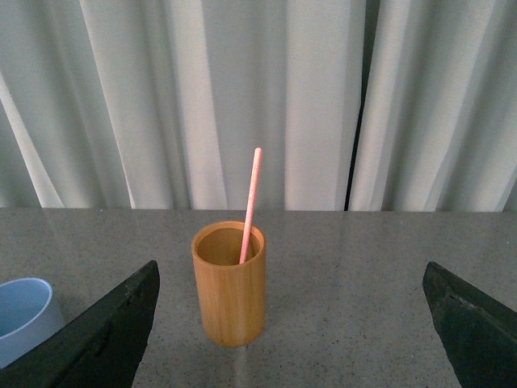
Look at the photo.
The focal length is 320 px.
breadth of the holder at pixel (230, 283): 7.5 cm
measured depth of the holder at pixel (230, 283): 32.7 cm
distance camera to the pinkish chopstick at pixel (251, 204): 36.9 cm
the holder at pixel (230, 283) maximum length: 14.5 cm
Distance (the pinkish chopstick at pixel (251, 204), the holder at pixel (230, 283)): 9.2 cm
